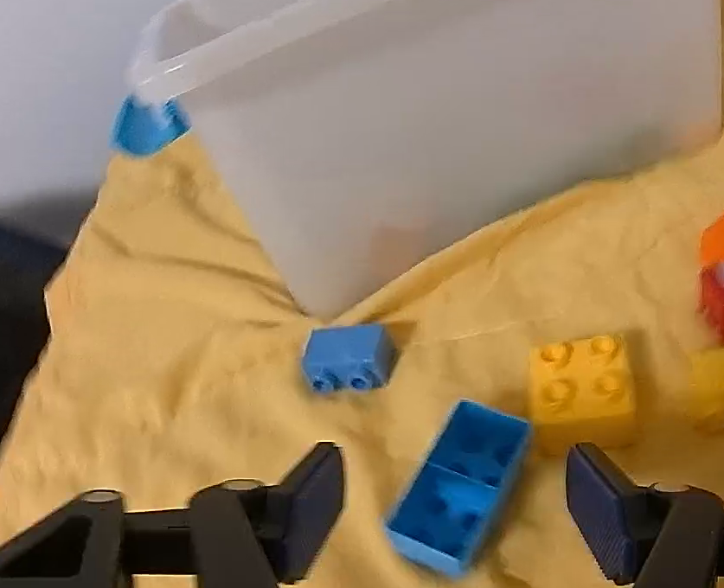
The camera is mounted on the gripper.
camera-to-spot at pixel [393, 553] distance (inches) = 7
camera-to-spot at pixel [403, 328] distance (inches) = 10
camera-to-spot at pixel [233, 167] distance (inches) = 9
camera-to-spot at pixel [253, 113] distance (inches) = 8
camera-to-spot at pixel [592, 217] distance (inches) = 10
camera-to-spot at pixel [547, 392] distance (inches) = 7
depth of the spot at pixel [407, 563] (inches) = 7
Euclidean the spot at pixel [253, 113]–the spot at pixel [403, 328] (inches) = 4
